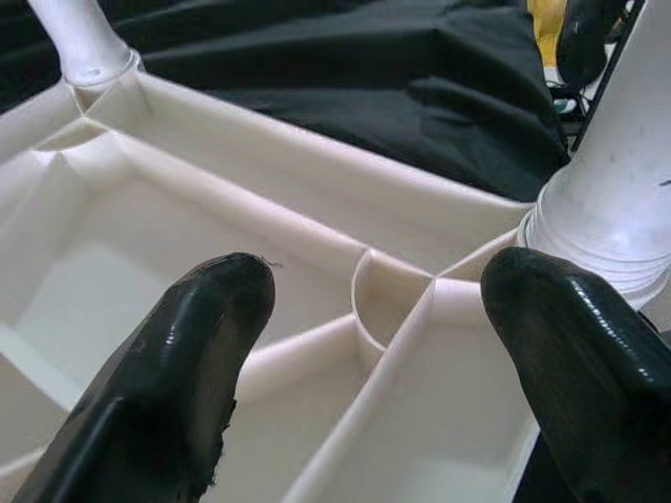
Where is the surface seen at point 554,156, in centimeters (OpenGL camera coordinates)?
(14.9, 6.3, -28.0)

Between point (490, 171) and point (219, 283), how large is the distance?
9.37 inches

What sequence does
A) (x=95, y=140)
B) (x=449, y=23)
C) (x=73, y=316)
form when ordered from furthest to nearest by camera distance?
(x=449, y=23)
(x=95, y=140)
(x=73, y=316)

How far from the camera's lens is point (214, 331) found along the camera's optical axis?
68mm

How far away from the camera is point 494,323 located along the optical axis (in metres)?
0.096

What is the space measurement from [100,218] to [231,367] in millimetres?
219

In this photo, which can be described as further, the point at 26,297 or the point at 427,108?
the point at 427,108

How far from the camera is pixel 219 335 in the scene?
0.070 meters

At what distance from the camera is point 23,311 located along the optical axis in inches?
8.28

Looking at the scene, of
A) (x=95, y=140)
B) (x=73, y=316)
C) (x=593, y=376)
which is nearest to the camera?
(x=593, y=376)

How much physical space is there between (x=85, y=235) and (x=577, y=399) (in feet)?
0.856

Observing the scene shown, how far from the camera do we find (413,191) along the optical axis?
0.734 ft

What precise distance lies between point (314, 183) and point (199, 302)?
19.3cm

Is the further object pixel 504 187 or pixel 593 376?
pixel 504 187

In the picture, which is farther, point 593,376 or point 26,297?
point 26,297

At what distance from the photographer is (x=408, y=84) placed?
0.351 m

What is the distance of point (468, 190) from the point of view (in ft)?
0.673

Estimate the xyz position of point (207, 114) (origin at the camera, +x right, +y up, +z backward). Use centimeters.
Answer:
(-9.0, 9.5, -29.2)

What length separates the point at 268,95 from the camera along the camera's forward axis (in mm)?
368

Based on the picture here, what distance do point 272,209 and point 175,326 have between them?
0.161m

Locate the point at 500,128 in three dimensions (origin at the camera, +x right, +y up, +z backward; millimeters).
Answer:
(121, 89, -302)

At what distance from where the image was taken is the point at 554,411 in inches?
2.85
